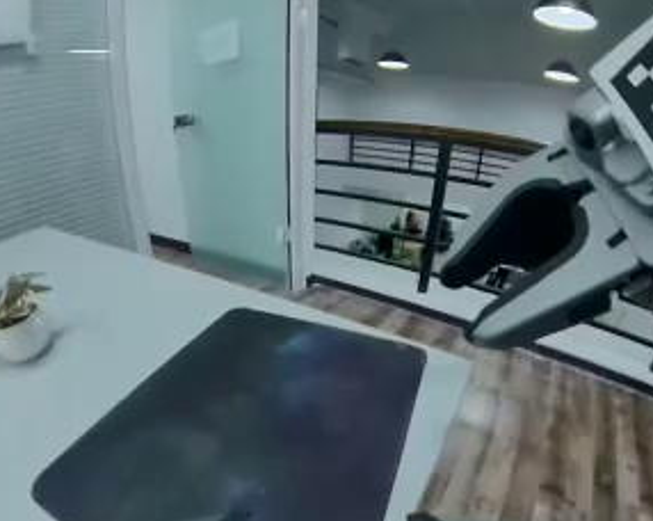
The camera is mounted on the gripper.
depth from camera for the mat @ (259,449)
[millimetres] 192 mm.
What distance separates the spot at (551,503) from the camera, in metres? 0.766 m.
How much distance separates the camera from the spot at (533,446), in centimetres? 98.3 cm.
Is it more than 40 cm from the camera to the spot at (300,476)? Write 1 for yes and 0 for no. 0
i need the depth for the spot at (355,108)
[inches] 221.1 in.
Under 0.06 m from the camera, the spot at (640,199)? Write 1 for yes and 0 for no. 0
